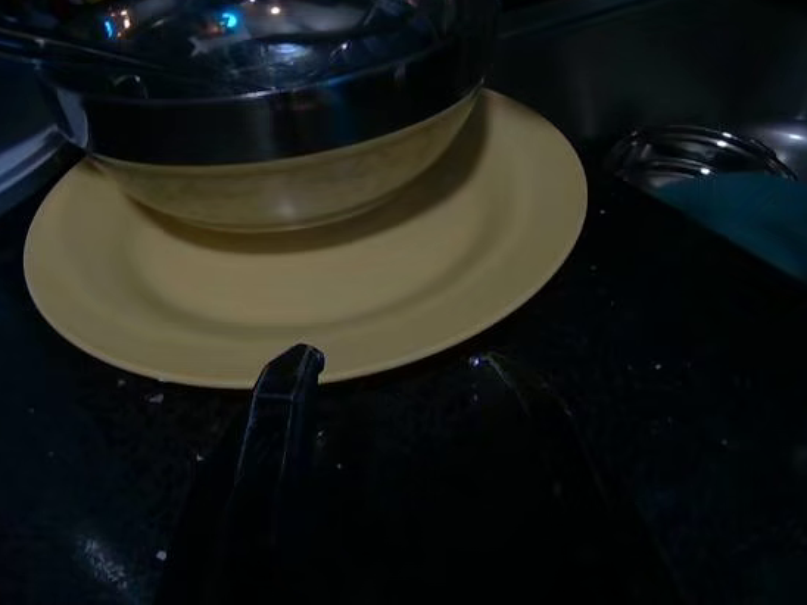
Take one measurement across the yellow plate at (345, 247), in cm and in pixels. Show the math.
Actual span ≈ 19.2 cm
Edges: (36, 303), (586, 205)
Span in pixels = √((586 - 36)² + (303 - 205)²) = 559 px
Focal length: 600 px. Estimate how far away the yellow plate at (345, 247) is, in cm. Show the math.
Depth = focal length × actual span / span in pixels = 600 × 19.2 / 559 = 20.6 cm
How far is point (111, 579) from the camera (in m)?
0.143
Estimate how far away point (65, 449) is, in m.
0.172
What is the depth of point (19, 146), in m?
0.291
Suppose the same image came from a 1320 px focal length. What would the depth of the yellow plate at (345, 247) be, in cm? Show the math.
Depth = focal length × actual span / span in pixels = 1320 × 19.2 / 559 = 45.3 cm
